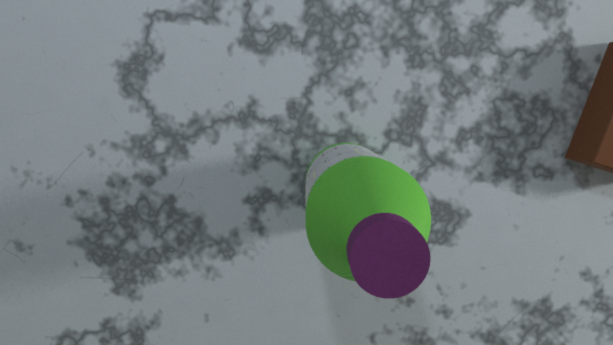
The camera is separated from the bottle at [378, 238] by 16.2 centimetres.
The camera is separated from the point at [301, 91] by 34.2 centimetres.
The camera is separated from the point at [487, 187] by 35.1 centimetres.
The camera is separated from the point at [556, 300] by 36.4 centimetres.
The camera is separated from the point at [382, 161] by 21.6 centimetres.
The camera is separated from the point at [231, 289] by 36.2 centimetres.
